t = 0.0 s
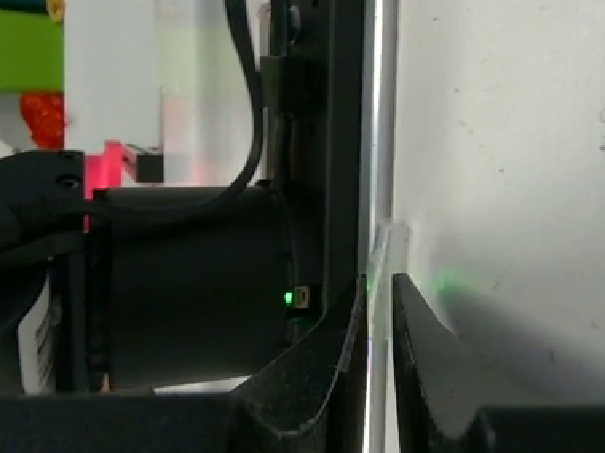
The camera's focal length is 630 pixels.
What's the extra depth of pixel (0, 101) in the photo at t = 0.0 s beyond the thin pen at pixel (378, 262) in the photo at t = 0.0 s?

68.6 inches.

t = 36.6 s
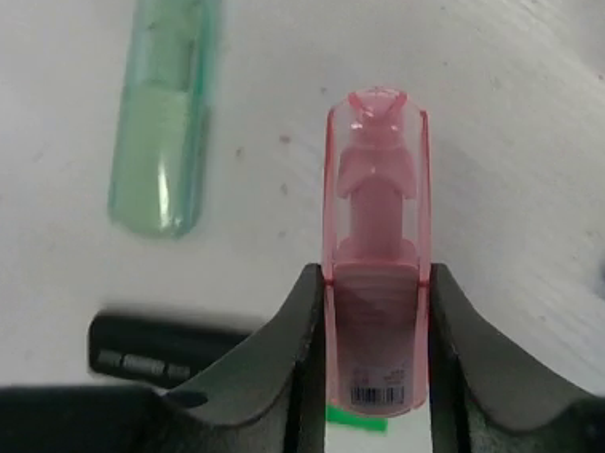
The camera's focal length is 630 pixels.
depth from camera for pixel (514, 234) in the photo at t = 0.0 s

4.5 inches.

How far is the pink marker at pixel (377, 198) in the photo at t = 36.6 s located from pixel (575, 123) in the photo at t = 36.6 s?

3.4 inches.

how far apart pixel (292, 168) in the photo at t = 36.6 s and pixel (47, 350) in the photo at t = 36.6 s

4.5 inches.

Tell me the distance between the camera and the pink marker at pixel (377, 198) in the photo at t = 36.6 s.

5.1 inches.

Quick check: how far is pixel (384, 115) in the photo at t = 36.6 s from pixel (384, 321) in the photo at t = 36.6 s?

1.8 inches.

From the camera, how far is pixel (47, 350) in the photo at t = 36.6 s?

9.5 inches.

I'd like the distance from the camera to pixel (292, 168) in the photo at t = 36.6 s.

7.9 inches.

